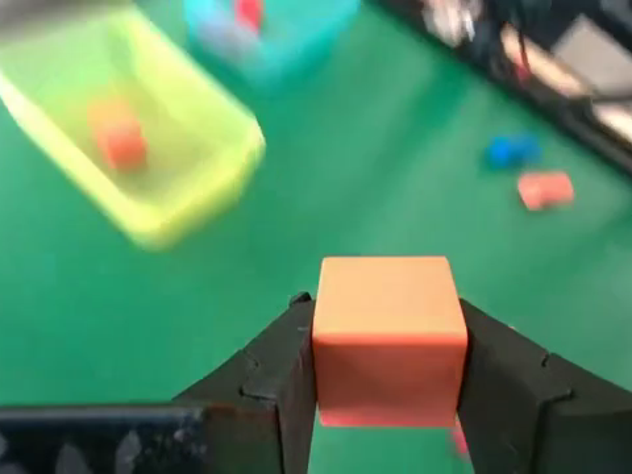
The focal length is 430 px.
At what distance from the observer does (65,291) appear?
0.32 meters

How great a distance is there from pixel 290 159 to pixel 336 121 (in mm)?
85

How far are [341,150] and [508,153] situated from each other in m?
0.22

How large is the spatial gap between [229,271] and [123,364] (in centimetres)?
10.2

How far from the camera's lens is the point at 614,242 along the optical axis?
51.7 cm

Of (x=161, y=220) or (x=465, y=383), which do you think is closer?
(x=465, y=383)

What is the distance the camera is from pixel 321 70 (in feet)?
1.69

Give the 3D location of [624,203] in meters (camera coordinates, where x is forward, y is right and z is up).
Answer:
(0.565, 0.432, 0.047)

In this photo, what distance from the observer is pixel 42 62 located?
0.37 metres

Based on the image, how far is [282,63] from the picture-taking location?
0.47 m

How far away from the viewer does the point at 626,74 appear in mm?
754

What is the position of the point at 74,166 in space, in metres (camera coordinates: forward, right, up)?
(0.319, -0.174, 0.051)

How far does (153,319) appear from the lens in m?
0.32

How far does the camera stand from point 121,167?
14.64 inches

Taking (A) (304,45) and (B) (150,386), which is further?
(A) (304,45)

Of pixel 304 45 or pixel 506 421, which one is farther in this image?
pixel 304 45

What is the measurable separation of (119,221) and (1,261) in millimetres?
81
